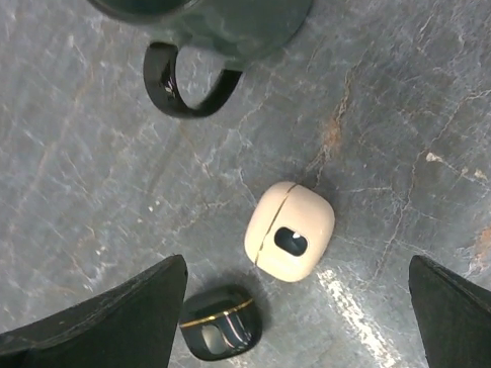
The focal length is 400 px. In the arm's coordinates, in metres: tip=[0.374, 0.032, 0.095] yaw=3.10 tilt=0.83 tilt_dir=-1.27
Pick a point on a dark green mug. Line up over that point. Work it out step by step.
Dark green mug: pixel (239, 12)
Spot straight below the gripper: (348, 233)
Offset right in the image ≈ -0.032 m
Offset up in the image ≈ 0.102 m
Image right, in the arm's axes = (cos(yaw), sin(yaw)) = (cos(3.10), sin(3.10)) = (-0.999, 0.042)
Image up, in the arm's axes = (-sin(yaw), cos(yaw)) = (-0.042, -0.999)
Move = offset right × image right + offset up × image up = -0.032 × (-0.999, 0.042) + 0.102 × (-0.042, -0.999) = (0.028, -0.103) m
Target = tip + move = (0.374, 0.032) + (0.028, -0.103) = (0.402, -0.071) m
Distance to move = √(0.028² + (-0.103)²) = 0.107 m
Lined up before moving (within 0.02 m)? 0.107 ≥ 0.02, so no
